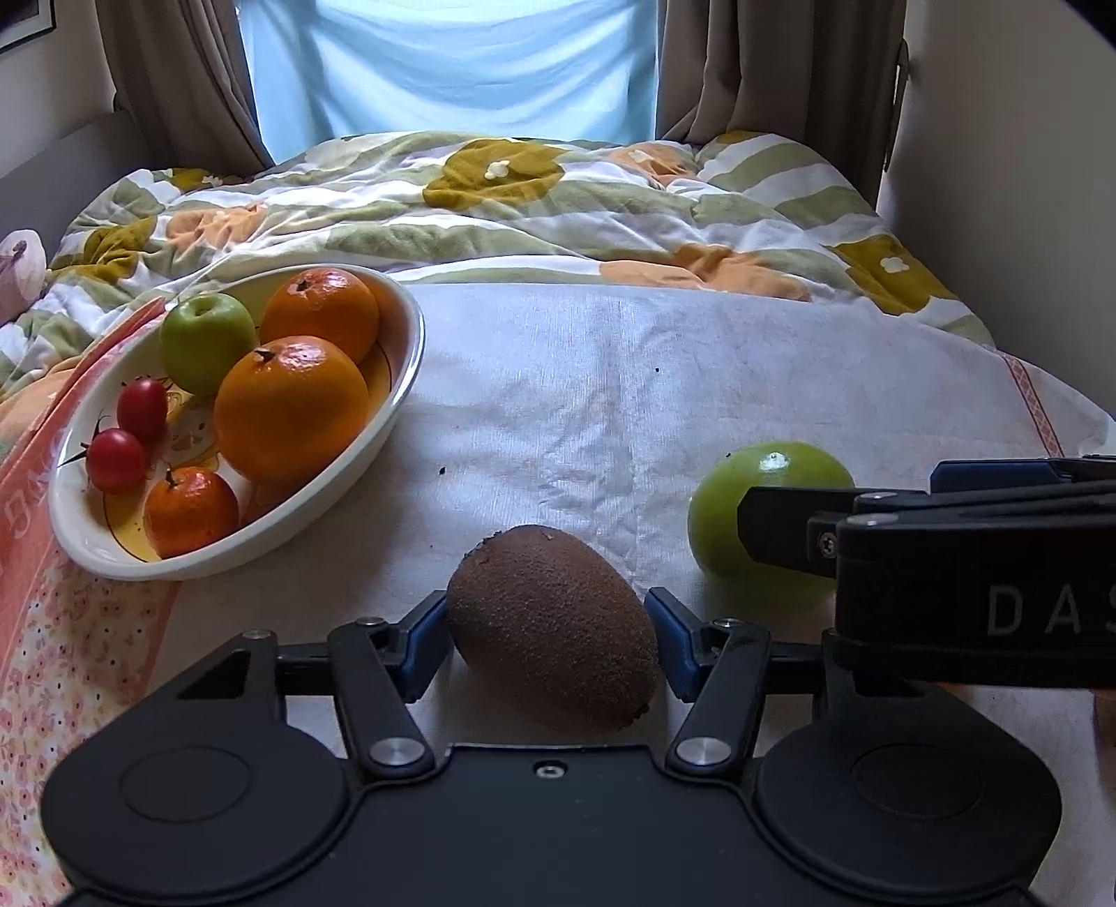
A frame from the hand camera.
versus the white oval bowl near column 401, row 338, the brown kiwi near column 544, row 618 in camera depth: closer
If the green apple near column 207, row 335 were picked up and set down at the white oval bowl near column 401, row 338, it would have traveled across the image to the right.
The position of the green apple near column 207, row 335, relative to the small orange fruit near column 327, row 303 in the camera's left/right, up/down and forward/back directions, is 6.3 centimeters left, 0.9 centimeters down and 0.5 centimeters back.
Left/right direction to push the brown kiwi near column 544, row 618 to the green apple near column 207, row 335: left.
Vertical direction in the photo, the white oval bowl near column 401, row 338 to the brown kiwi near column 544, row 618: down.
